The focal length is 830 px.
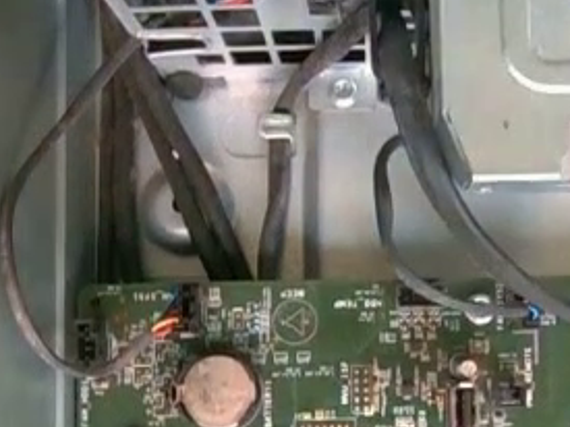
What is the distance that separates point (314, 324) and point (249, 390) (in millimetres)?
25

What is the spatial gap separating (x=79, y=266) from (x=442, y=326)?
10.2 cm

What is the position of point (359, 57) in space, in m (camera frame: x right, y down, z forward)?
(0.021, -0.043, 0.238)

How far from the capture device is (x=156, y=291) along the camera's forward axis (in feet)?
0.755

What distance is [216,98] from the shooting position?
25.6cm

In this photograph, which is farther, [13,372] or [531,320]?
[531,320]

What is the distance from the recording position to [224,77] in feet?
0.831

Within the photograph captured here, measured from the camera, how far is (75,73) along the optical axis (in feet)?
0.778

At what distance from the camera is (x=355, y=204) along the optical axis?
0.243m

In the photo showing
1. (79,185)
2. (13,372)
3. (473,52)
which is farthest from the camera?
(79,185)

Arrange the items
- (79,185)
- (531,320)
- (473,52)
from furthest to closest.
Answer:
(79,185)
(531,320)
(473,52)

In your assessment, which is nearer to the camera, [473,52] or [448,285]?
[473,52]

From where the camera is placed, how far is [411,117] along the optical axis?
158mm

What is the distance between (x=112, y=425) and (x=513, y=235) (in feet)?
0.410

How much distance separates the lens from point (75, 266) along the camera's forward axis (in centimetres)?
23.5

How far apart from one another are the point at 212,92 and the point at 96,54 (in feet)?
0.113

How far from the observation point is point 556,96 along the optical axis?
145 millimetres

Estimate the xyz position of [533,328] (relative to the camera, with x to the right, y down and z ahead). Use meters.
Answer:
(0.068, 0.031, 0.217)

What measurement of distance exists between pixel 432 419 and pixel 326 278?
52 mm

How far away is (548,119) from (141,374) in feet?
0.437

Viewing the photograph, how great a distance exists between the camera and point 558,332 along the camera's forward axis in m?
0.216

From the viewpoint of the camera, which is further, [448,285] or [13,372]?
[448,285]

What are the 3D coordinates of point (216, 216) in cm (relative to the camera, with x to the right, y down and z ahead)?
(-1.9, 0.1, 24.1)
